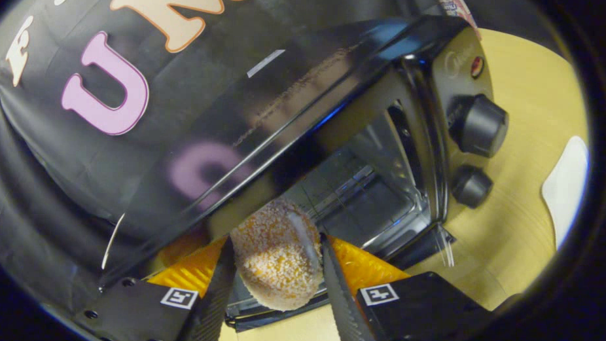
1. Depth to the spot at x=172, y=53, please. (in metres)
0.357 m
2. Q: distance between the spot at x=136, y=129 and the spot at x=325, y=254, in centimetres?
58.6 cm
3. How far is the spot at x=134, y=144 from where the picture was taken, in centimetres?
46.2 cm
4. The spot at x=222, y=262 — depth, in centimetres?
9.9 cm
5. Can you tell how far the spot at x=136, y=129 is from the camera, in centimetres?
43.9 cm
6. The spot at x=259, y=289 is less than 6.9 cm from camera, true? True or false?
false
